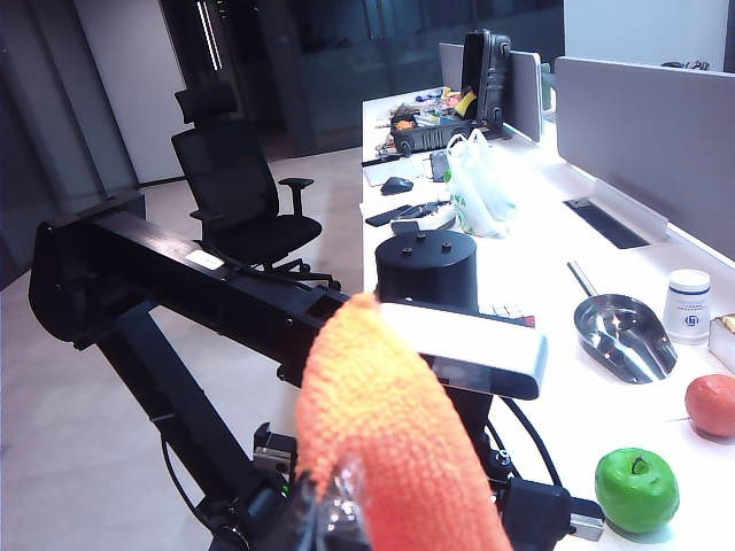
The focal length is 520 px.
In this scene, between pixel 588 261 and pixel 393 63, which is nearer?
pixel 588 261

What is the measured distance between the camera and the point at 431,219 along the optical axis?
4.603 ft

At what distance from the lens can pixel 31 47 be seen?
14.213 feet

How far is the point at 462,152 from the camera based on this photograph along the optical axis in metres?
1.39

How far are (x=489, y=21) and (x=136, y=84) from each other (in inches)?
144.32

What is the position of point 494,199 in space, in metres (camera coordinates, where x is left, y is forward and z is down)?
(-0.312, 1.353, -0.193)

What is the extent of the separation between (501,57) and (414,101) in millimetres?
1036

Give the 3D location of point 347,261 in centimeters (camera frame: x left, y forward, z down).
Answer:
(17.0, 331.5, -8.0)

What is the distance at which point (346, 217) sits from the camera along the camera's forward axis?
4.12m

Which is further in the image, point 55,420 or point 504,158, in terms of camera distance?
point 55,420

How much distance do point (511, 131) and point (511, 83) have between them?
0.21 meters

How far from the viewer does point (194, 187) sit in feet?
8.49

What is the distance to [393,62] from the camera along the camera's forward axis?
561.3cm

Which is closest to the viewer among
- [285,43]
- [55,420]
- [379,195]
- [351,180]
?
[379,195]

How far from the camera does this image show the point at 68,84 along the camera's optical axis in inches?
188.73

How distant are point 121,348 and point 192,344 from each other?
235.4 centimetres

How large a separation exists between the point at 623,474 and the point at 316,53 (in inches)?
227.74

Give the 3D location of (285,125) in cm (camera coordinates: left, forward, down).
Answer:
(101.9, 600.6, -170.1)

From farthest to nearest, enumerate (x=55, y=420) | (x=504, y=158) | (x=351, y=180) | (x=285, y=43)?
(x=285, y=43)
(x=351, y=180)
(x=55, y=420)
(x=504, y=158)

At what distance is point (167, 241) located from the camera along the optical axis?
0.42 m

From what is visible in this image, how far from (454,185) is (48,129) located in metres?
4.42

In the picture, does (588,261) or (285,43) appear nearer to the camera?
(588,261)

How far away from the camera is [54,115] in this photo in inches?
179.17
